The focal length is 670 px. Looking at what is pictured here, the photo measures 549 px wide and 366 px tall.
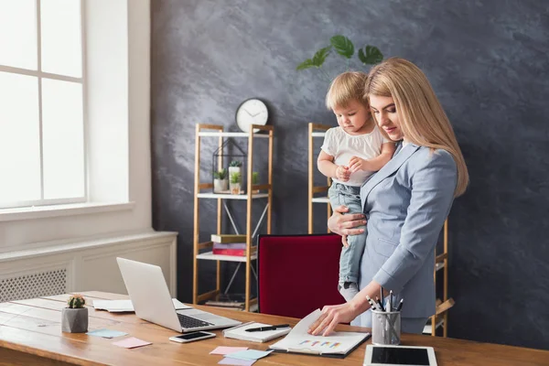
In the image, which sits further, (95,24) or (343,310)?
(95,24)

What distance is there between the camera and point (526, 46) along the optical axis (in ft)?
13.8

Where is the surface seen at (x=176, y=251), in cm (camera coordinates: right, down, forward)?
(-79, 55, 540)

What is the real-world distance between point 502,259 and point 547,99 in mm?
1048

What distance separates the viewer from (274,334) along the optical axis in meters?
2.27

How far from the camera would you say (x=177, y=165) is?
5.34 meters

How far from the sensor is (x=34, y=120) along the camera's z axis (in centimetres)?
467

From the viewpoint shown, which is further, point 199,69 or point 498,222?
point 199,69

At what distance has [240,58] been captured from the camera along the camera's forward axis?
200 inches

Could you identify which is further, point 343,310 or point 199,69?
point 199,69

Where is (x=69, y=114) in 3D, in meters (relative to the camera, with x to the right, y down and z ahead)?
(-1.54, -0.51, 5.03)

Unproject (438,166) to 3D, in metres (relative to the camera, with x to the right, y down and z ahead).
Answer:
(0.51, -0.05, 2.09)

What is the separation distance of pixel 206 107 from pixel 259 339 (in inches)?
127

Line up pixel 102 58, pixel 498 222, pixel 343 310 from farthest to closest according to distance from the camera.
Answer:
pixel 102 58, pixel 498 222, pixel 343 310

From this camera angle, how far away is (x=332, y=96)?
273 centimetres

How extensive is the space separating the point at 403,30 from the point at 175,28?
1853mm

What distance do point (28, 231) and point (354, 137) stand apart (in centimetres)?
241

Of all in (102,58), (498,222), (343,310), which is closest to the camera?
(343,310)

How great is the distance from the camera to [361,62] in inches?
181

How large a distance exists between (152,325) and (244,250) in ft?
7.84

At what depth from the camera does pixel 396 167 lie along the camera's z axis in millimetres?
2236

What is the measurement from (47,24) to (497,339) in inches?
150

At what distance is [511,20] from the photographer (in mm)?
4234
